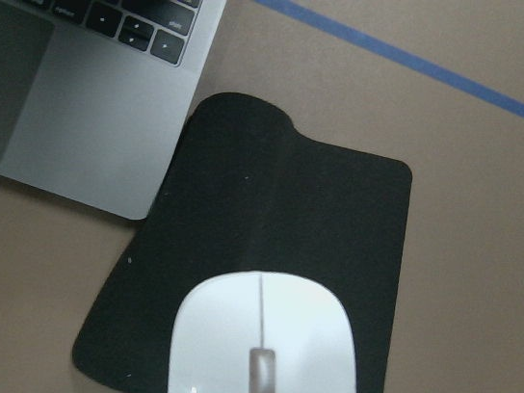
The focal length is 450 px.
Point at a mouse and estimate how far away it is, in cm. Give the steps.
Position in the image: (288, 356)
Opposite edges: (170, 366), (354, 366)
Size in the image = 354 - 170 = 184 px
Actual size: about 5.1 cm
Depth = focal length * actual size / size in the image = 450 * 5.1 / 184 = 12.5 cm
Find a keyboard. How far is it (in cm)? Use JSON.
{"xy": [151, 26], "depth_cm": 26.2}
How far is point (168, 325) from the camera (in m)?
0.25
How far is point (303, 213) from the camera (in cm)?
28.3
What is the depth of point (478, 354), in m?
0.31
